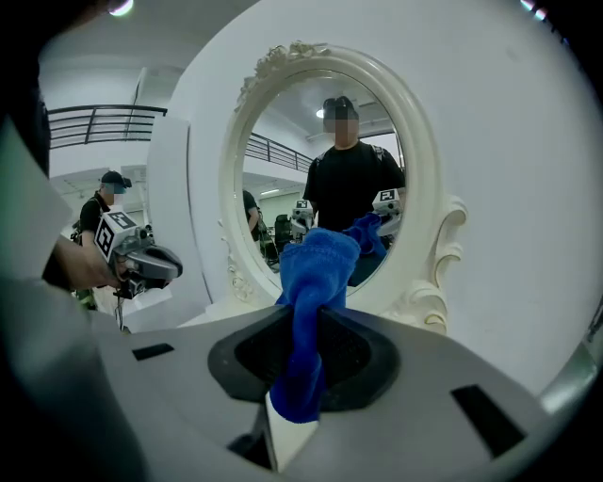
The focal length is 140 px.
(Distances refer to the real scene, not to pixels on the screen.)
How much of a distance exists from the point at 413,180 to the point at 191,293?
3.986ft

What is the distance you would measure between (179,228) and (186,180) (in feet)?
1.050

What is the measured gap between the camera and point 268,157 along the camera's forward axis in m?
4.212

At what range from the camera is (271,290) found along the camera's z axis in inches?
15.48

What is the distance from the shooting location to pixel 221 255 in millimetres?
616

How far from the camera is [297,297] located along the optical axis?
9.9cm

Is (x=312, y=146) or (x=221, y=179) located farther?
(x=312, y=146)

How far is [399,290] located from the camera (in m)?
0.199

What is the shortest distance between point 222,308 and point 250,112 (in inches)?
26.74

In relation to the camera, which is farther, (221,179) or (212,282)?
(212,282)

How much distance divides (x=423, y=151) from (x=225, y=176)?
1.623ft

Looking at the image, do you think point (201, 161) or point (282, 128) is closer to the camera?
point (201, 161)

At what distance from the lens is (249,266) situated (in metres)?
0.419

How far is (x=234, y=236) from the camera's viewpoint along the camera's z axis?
16.83 inches

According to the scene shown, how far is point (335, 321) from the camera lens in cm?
7.8

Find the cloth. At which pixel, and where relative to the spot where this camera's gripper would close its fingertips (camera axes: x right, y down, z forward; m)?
(312, 281), offset (0.013, -0.021, -0.007)

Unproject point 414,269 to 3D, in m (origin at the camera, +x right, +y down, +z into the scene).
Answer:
(0.167, 0.049, 0.183)

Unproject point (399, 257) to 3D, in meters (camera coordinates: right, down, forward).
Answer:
(0.153, 0.032, 0.205)
